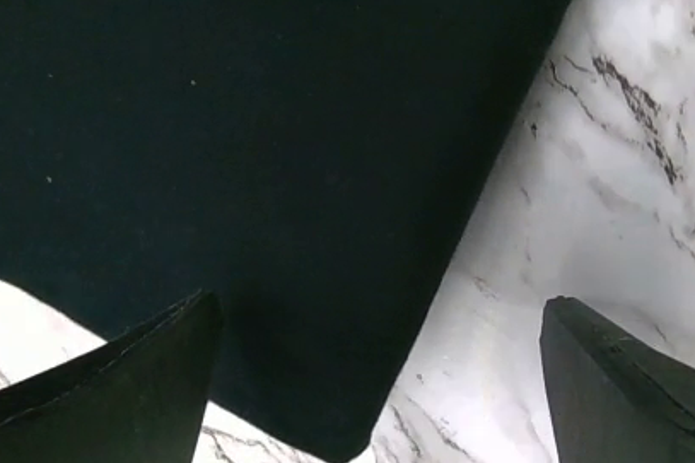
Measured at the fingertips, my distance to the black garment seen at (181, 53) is 73 millimetres.
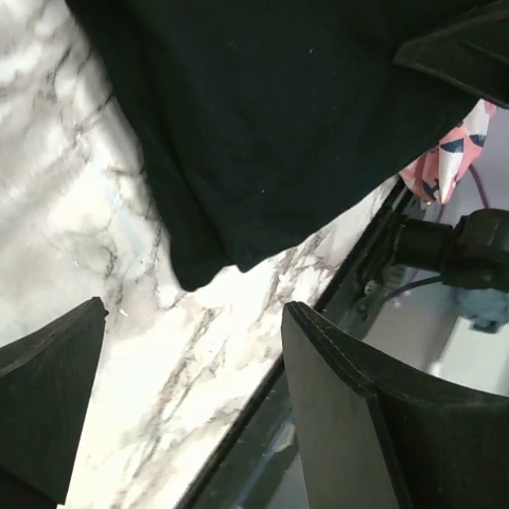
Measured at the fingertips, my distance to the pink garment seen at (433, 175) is 422 millimetres.
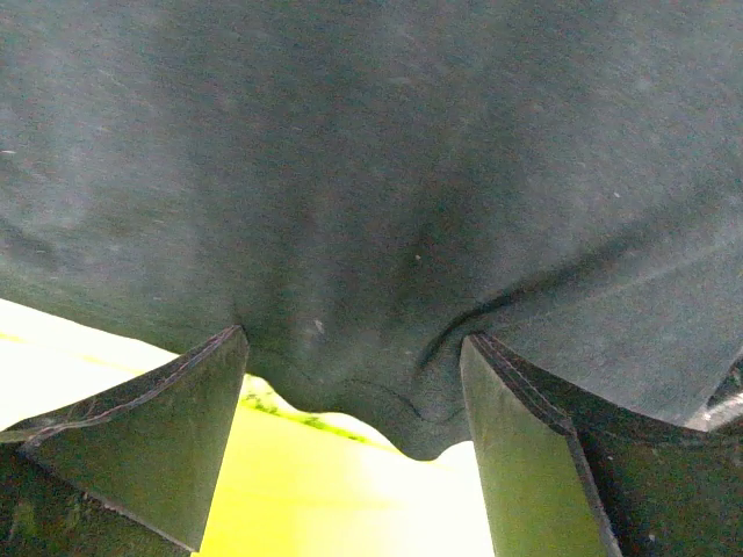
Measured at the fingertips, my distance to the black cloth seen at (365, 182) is 57 millimetres.
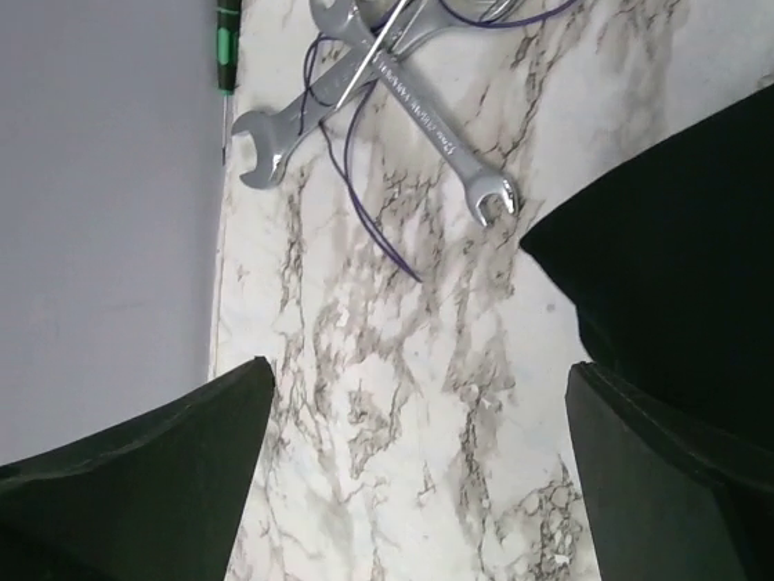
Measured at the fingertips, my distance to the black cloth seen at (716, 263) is 103 millimetres.
